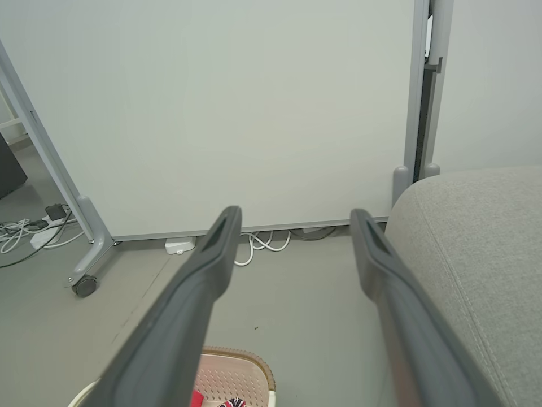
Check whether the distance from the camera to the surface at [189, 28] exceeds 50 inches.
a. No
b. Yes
a

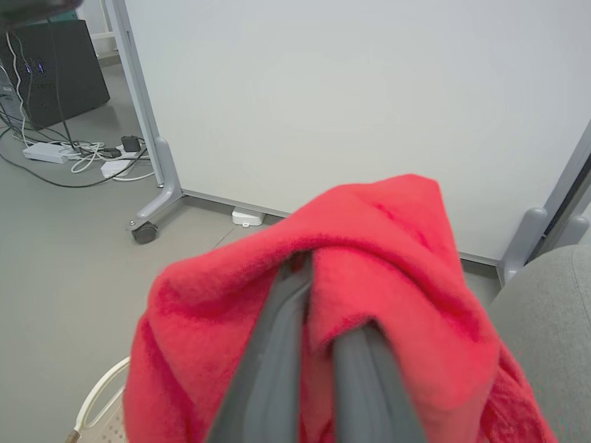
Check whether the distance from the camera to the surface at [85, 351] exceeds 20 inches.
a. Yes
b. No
a

